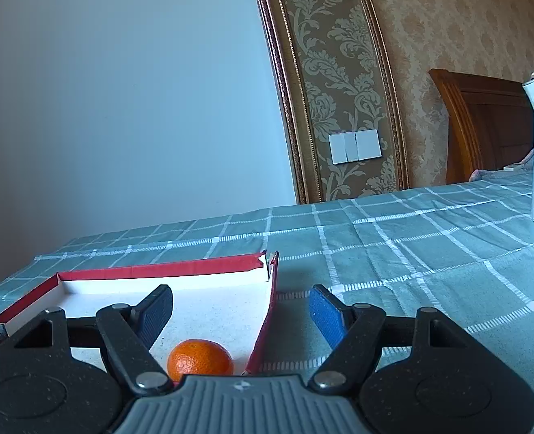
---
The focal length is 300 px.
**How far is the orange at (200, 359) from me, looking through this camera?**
That's 17.2 cm.

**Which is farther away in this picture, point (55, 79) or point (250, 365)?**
Point (55, 79) is the farther one.

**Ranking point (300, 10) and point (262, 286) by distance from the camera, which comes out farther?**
point (300, 10)

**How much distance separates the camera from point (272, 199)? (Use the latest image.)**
It's 93.2 cm away.

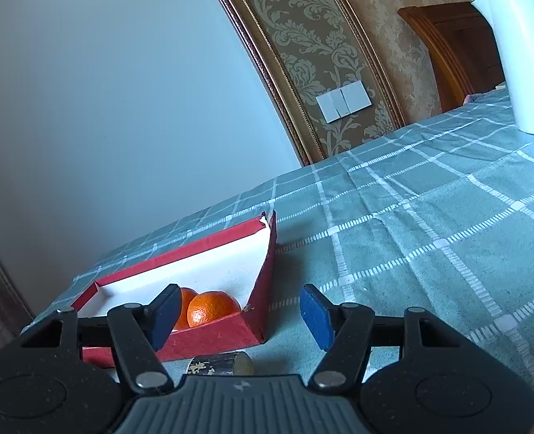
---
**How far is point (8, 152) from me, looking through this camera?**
Looks like 81.2 cm.

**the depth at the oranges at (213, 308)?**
It's 22.2 cm away.

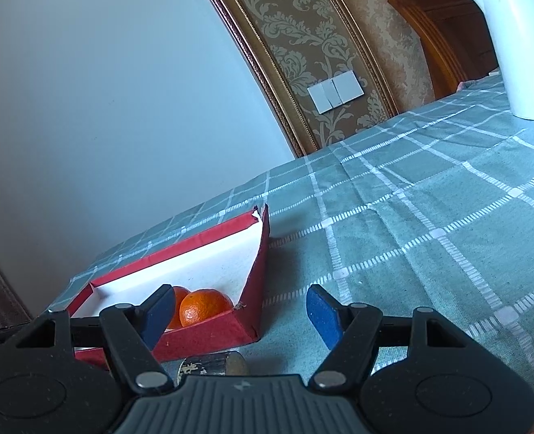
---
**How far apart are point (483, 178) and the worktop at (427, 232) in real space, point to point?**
I get 10.3 cm.

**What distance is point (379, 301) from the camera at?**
I'd estimate 19.0 cm.

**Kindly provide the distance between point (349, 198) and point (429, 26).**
Approximately 94.9 cm.

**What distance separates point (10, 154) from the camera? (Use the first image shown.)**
75.4 cm from the camera.

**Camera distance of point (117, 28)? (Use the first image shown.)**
74.7 cm, roughly.

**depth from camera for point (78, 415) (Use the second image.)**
The camera is 3.8 cm from point (78, 415).

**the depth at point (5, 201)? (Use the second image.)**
Looks like 84.3 cm.

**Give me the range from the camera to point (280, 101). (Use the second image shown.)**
The depth is 85.0 cm.

